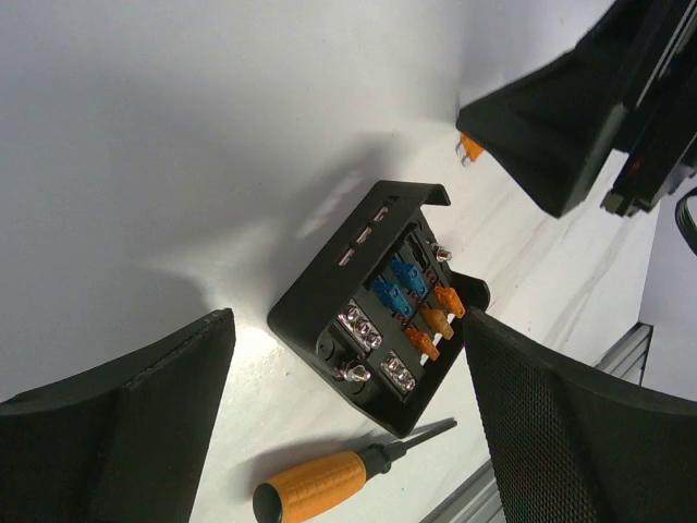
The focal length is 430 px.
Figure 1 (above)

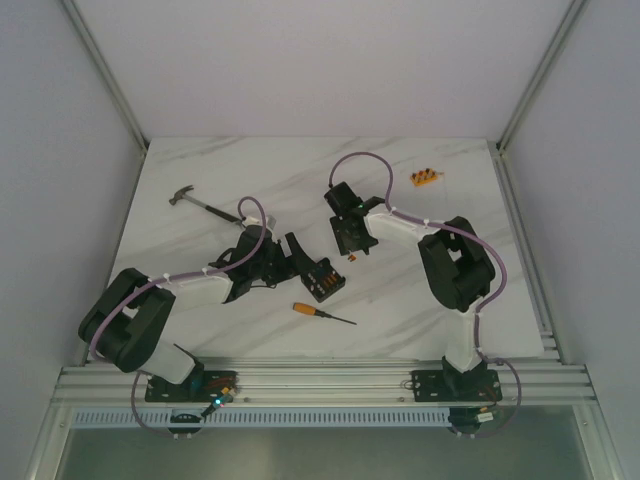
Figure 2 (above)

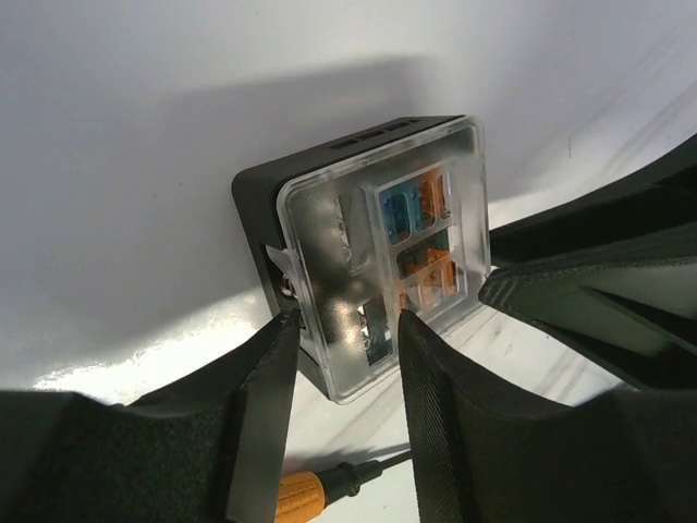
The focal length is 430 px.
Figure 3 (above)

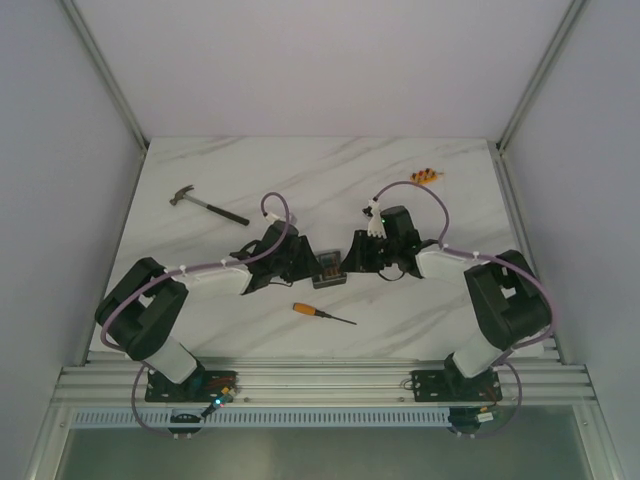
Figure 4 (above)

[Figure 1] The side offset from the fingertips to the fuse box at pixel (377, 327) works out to 1.8 centimeters to the right.
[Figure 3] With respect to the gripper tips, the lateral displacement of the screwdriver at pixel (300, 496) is 1.5 centimeters to the left.
